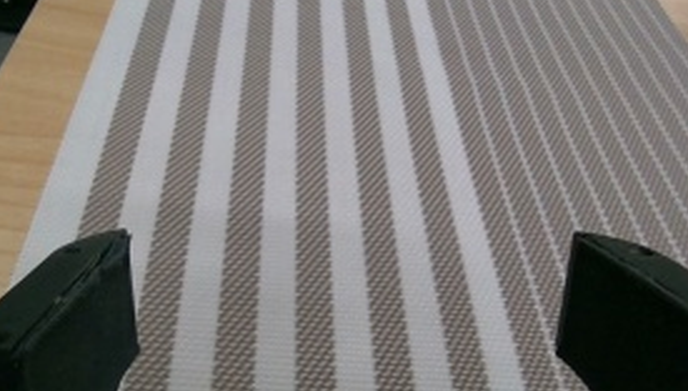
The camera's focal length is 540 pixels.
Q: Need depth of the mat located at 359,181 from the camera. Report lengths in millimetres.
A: 198 millimetres.
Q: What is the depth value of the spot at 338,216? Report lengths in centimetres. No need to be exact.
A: 19 centimetres.
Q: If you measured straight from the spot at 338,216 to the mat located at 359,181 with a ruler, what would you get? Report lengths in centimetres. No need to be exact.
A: 2 centimetres.
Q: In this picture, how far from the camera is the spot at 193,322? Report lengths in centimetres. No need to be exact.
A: 15 centimetres.
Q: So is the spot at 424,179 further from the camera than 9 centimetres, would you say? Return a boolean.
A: True
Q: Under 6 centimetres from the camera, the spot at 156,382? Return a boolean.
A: False
